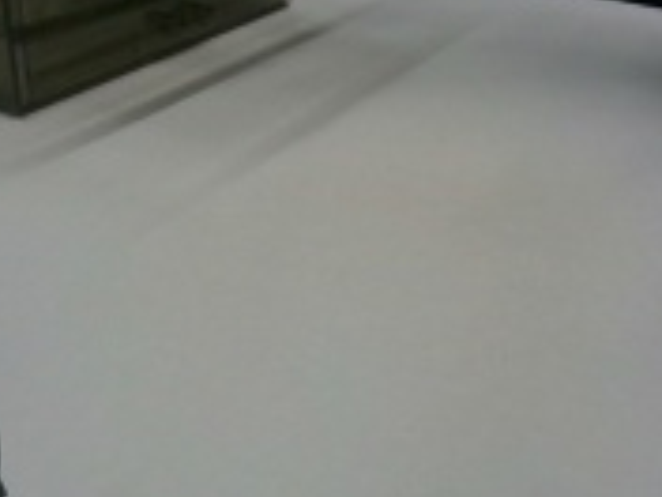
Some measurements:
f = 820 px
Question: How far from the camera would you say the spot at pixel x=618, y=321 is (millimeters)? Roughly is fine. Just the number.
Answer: 264

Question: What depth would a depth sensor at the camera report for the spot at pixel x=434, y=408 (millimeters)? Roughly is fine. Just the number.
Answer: 223

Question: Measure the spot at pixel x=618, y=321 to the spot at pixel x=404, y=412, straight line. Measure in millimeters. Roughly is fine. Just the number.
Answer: 87

